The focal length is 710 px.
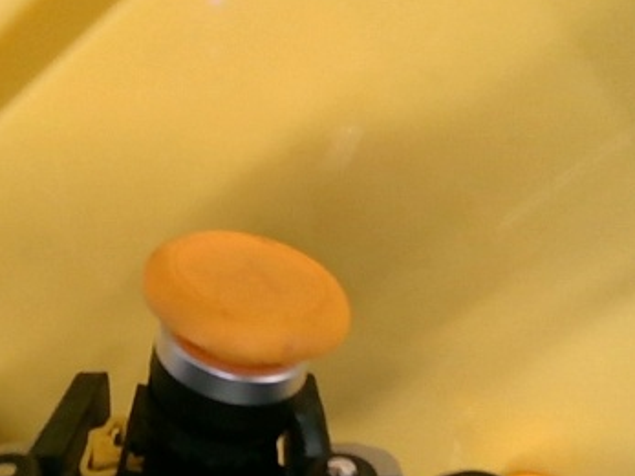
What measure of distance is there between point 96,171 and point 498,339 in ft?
0.387

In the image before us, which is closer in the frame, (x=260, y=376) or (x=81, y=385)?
(x=260, y=376)

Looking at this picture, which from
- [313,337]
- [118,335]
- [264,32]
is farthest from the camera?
[118,335]

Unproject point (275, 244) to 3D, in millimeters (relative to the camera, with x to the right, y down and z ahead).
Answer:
(-8, 1, 138)

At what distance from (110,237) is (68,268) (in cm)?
1.4

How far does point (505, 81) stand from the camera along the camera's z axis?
0.179 meters

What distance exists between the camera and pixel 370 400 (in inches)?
8.14

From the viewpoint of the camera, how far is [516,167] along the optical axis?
0.616 feet

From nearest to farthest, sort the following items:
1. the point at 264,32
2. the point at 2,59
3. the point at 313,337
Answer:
the point at 313,337, the point at 2,59, the point at 264,32

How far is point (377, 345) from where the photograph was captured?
201 millimetres

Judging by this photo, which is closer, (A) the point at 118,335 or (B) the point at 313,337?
(B) the point at 313,337

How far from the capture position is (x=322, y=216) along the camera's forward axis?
0.185 m

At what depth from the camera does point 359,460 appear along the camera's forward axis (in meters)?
0.124

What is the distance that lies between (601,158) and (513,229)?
28mm

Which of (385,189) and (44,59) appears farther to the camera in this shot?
(385,189)

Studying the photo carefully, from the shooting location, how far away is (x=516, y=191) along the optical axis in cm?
19.0

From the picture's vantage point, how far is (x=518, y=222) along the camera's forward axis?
0.634ft

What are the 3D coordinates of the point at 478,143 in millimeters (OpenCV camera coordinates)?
(40, -24, 184)

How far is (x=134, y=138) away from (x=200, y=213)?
26mm

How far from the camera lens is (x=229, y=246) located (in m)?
0.133

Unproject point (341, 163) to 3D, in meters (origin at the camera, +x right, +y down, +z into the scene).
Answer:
(0.006, -0.019, 0.181)

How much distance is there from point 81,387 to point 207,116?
7.0 cm

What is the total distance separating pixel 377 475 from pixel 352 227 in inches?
2.99
